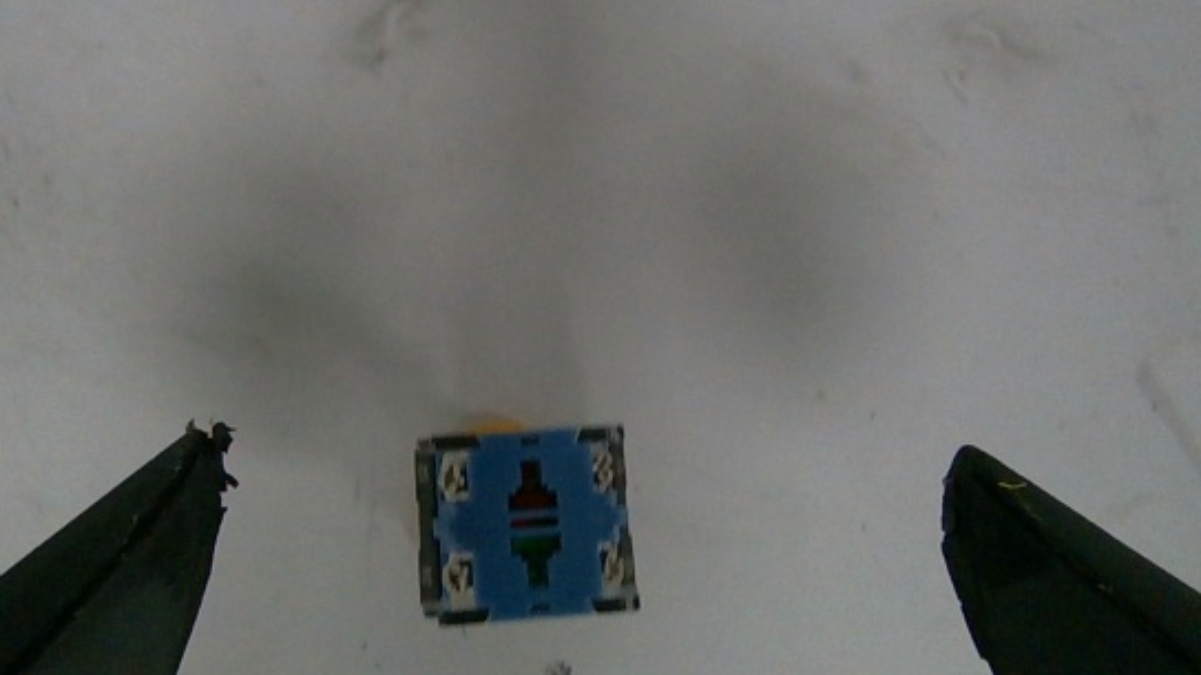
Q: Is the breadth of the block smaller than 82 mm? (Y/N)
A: Y
